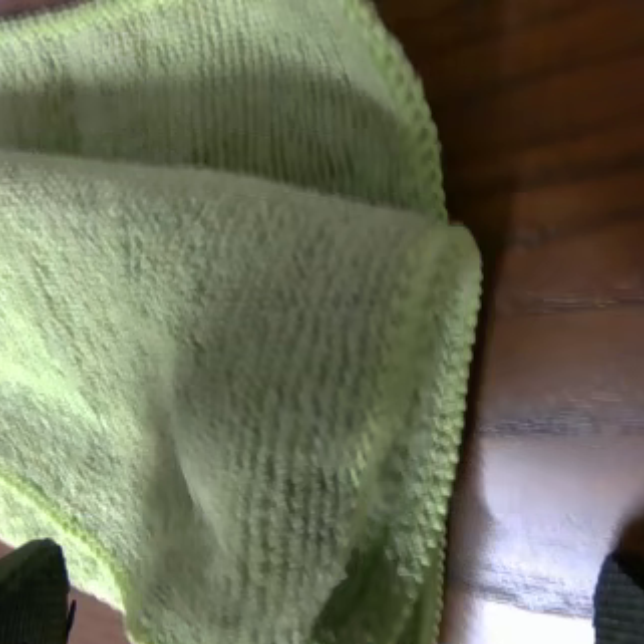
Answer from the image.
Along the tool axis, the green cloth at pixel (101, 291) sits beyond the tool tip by 2.4 centimetres.
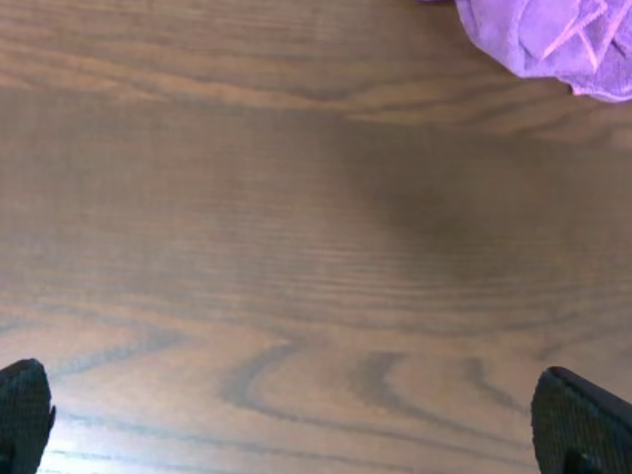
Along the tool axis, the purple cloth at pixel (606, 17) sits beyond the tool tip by 36.2 centimetres.
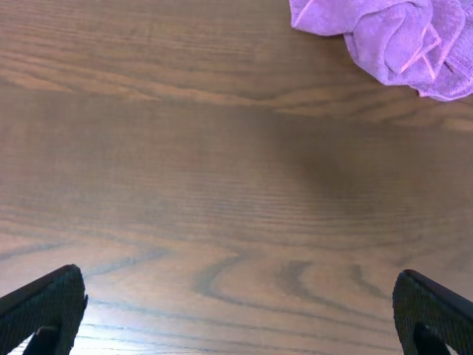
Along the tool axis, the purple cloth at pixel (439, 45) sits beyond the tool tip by 36.4 centimetres.
